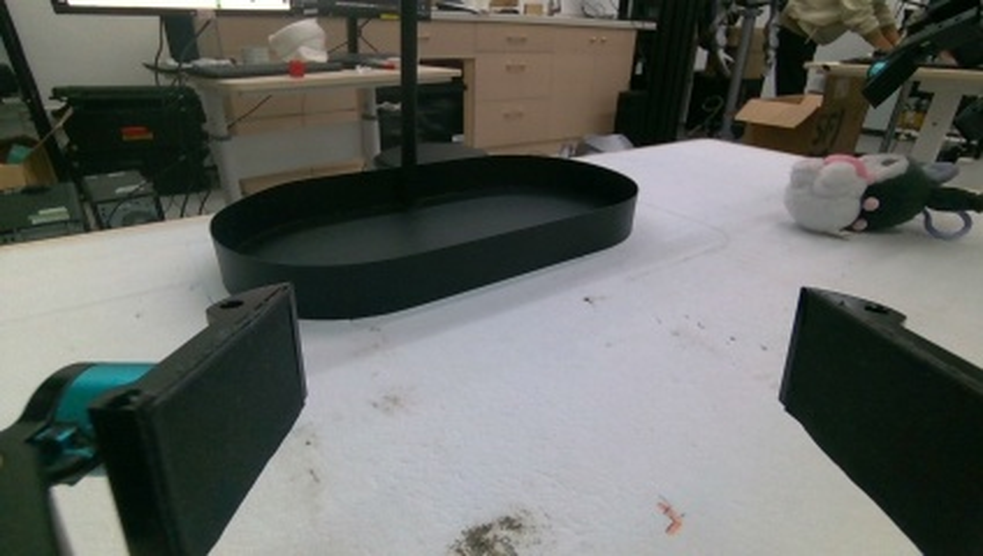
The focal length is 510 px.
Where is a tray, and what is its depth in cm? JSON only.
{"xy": [383, 239], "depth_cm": 34.5}
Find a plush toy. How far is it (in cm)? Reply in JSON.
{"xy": [852, 193], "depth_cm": 36.1}
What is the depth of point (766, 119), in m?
2.043
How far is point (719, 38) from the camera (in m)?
3.236
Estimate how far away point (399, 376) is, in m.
0.214
